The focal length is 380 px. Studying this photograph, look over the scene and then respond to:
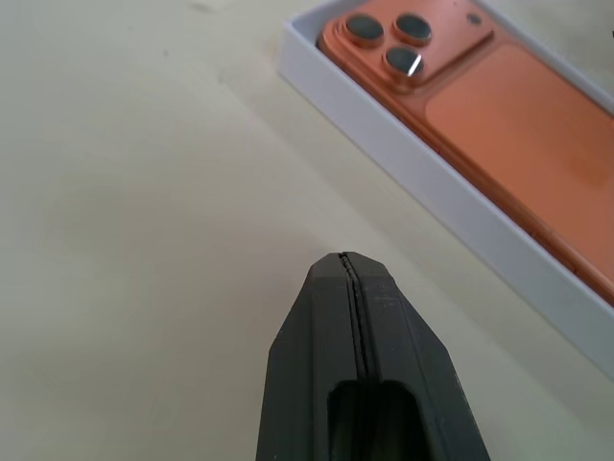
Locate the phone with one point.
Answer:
(499, 115)

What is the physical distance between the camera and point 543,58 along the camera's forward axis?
0.15 metres

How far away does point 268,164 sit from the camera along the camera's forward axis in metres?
0.12

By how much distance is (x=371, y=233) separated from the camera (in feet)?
0.40

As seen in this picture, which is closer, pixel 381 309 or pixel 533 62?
pixel 381 309

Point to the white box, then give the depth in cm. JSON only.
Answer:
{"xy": [432, 192], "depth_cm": 12.5}

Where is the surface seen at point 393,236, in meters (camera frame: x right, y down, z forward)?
(0.027, 0.002, 0.122)

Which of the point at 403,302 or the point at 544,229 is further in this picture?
the point at 544,229

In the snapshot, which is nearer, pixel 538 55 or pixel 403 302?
pixel 403 302

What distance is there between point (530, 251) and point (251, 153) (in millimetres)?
91

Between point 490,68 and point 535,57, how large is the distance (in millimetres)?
30

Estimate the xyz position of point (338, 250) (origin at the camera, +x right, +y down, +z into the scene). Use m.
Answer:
(0.009, 0.006, 0.115)

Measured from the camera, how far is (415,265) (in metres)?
0.12

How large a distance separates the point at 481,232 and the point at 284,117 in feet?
0.25

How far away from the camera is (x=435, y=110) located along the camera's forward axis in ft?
0.39

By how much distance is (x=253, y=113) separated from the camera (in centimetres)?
13.1

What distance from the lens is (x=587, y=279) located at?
4.24 inches

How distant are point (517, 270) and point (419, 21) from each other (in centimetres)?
9.2

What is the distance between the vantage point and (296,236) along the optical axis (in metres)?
0.11
